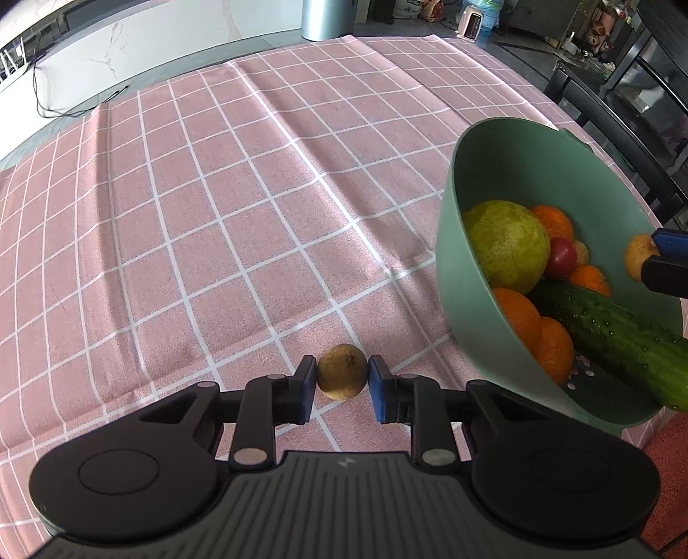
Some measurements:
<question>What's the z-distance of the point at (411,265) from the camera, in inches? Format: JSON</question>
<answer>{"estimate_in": 7.9}</answer>
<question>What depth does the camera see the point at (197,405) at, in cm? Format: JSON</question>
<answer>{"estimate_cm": 7.8}</answer>
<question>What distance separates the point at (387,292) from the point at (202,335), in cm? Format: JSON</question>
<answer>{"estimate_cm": 11.2}</answer>
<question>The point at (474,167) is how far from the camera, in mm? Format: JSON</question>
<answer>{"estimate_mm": 171}</answer>
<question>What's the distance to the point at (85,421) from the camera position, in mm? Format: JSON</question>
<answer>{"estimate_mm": 133}</answer>
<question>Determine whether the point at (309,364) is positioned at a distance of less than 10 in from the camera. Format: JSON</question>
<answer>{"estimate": true}</answer>
